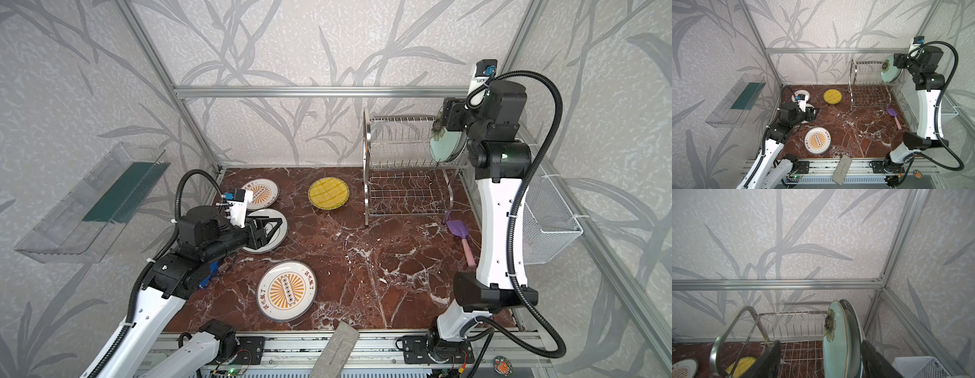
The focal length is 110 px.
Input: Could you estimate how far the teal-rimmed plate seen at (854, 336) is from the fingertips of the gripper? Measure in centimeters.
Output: 14.5
